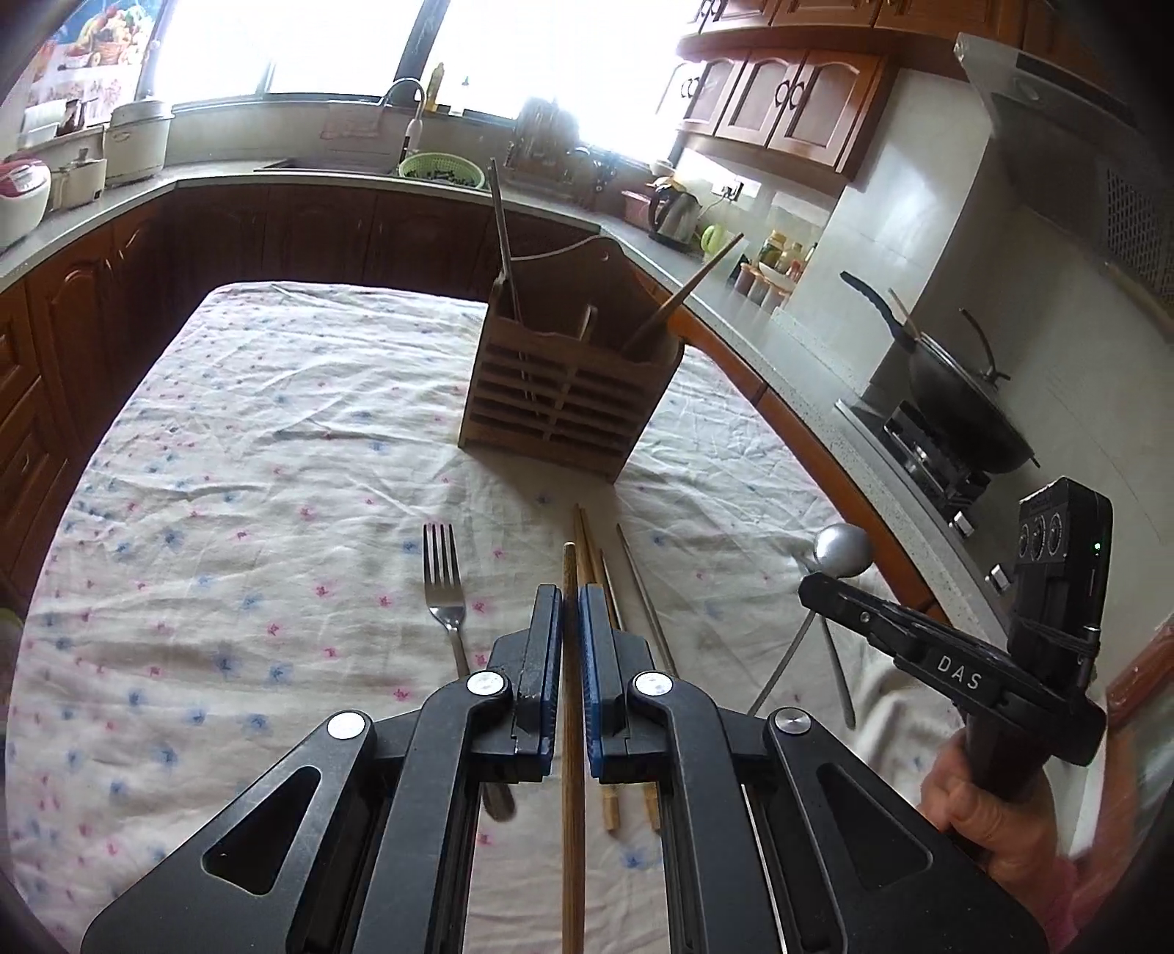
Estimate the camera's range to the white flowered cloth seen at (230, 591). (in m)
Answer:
0.205 m
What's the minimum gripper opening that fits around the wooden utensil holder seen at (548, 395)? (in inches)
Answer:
5.7 in
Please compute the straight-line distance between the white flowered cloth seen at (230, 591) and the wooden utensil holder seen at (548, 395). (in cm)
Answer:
26.2 cm
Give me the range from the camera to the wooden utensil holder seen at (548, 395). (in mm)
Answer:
343 mm
